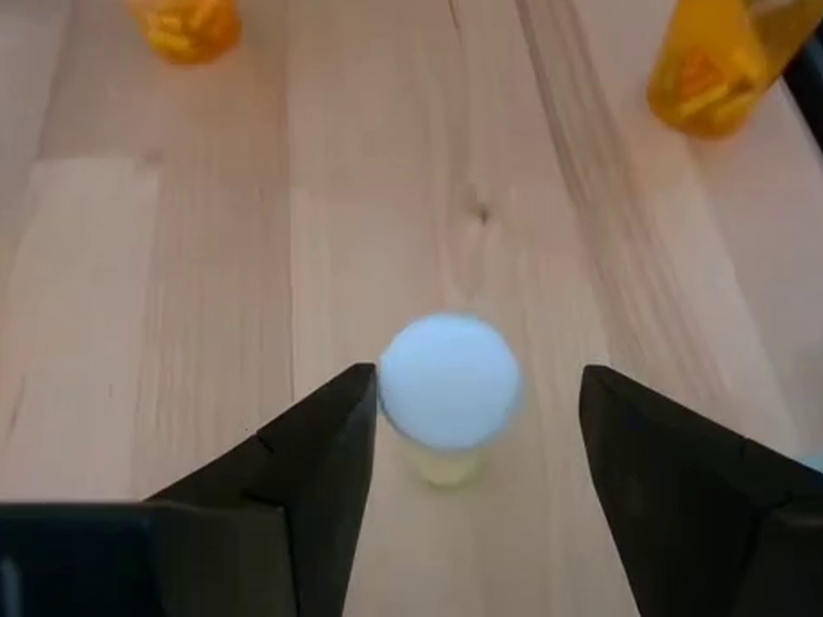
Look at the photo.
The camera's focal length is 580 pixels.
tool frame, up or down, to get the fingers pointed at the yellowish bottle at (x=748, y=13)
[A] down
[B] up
[B]
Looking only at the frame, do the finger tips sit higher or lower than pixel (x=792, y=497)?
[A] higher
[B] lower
[A]
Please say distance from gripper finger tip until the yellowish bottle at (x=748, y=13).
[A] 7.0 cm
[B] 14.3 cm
[B]
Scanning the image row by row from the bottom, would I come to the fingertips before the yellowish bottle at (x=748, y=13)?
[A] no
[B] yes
[B]
